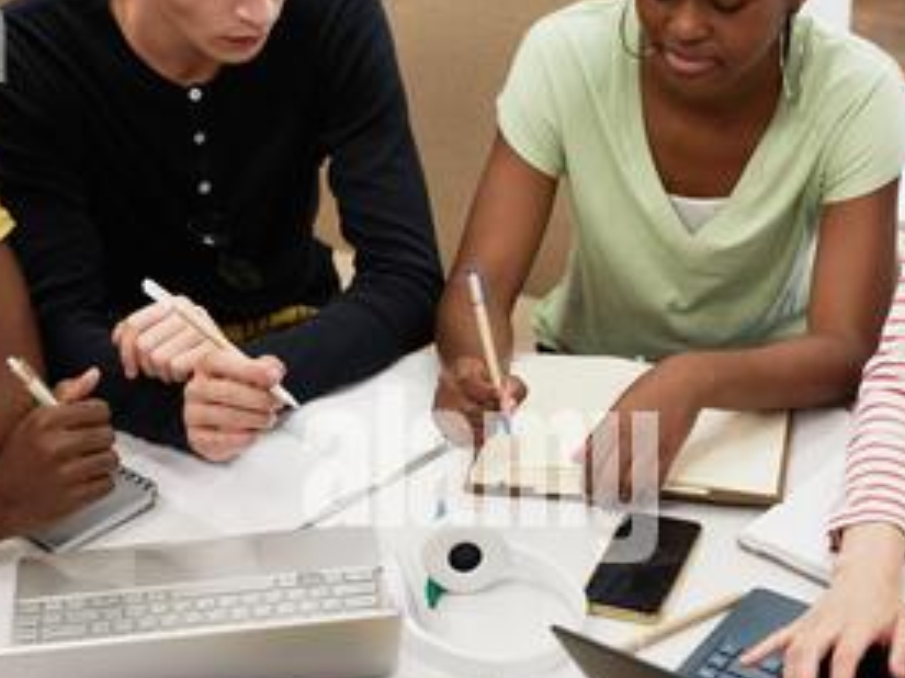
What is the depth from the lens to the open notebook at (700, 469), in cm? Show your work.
Edges: (488, 431), (787, 451)
Actual size across the line of sight ≈ 27.3 cm
Size in the image = sqrt((787 - 488)^2 + (451 - 431)^2) = 300 px
Focal length ≈ 1500 px
Depth = focal length * actual size / size in the image = 1500 * 27.3 / 300 = 136.5 cm
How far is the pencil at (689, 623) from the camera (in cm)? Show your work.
Edges: (620, 650), (746, 594)
Actual size across the line of sight ≈ 10.7 cm
Size in the image = sqrt((746 - 620)^2 + (650 - 594)^2) = 138 px
Depth = focal length * actual size / size in the image = 1500 * 10.7 / 138 = 116.3 cm
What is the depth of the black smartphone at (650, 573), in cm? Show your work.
Edges: (668, 516), (616, 618)
Actual size across the line of sight ≈ 9.4 cm
Size in the image = sqrt((668 - 616)^2 + (618 - 516)^2) = 114 px
Depth = focal length * actual size / size in the image = 1500 * 9.4 / 114 = 123.7 cm
